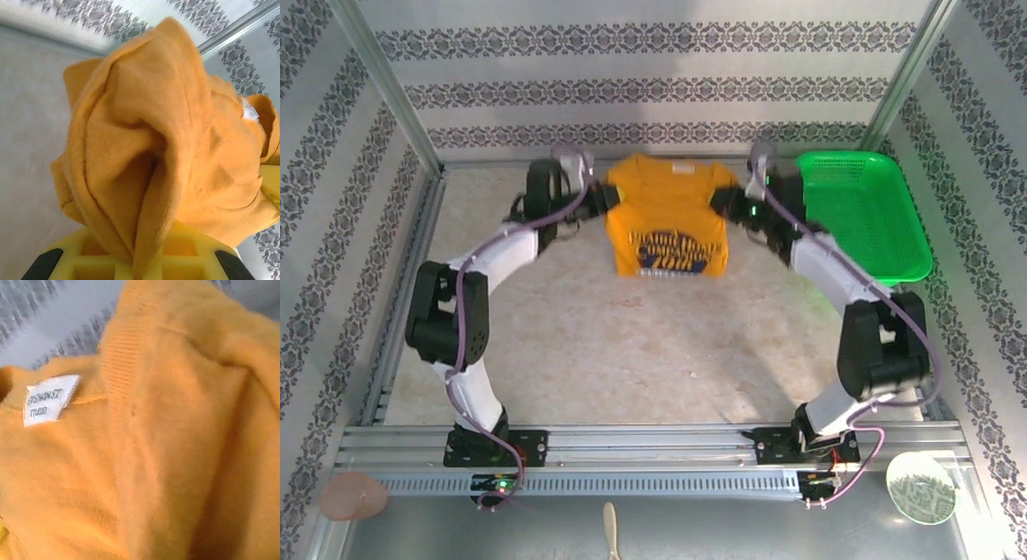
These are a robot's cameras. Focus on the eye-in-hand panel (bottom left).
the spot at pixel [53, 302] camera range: 0.568 m
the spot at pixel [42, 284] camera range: 0.538 m
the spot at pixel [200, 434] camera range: 0.081 m
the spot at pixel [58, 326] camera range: 0.619 m
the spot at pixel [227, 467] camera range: 0.081 m
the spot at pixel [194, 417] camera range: 0.082 m
